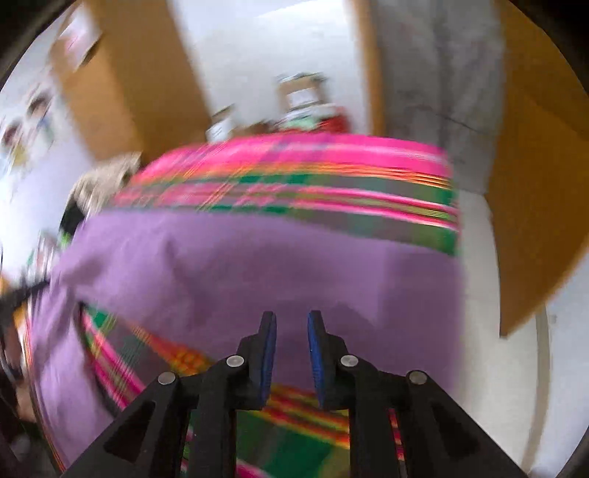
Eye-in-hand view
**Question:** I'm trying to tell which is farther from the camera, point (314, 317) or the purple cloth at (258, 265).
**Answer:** the purple cloth at (258, 265)

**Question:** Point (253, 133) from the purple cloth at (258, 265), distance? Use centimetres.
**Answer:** 101.0 cm

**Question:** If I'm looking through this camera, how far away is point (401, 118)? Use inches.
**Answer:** 41.3 in

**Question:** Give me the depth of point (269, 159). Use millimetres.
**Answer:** 344 mm

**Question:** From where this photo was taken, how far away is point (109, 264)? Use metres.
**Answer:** 0.261 m

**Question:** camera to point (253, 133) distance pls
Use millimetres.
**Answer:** 974 mm

